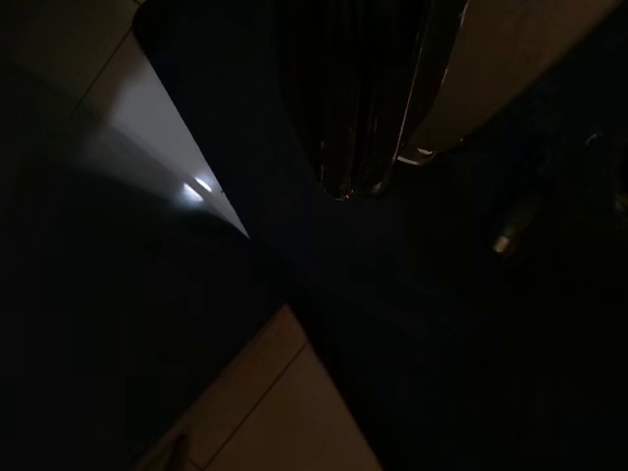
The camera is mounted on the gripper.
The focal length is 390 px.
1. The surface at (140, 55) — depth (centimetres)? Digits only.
75.7
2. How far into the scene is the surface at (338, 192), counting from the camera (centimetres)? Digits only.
9.8
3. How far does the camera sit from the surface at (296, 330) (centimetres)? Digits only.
71.3
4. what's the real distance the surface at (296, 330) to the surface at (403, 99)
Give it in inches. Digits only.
26.3
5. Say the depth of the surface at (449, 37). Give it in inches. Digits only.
2.6
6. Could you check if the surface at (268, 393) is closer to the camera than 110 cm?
Yes
